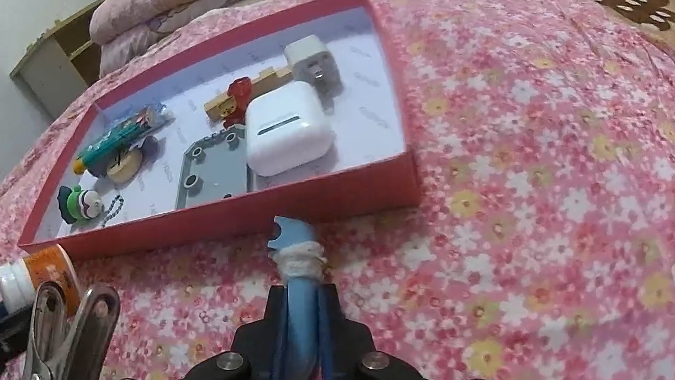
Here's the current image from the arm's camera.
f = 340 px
**How far does the flowered bedspread seen at (567, 262) lie from the point of view of this shot?**
3.7 in.

**Before I pick it up, is the white charger seen at (287, 125) wider than 4 in? True or false?**
False.

**I'm wondering how far the white charger seen at (287, 125) is from the flowered bedspread seen at (567, 262).**
5.2 in.

**What distance separates the white charger seen at (287, 125) from the camera?**
6.2 in.

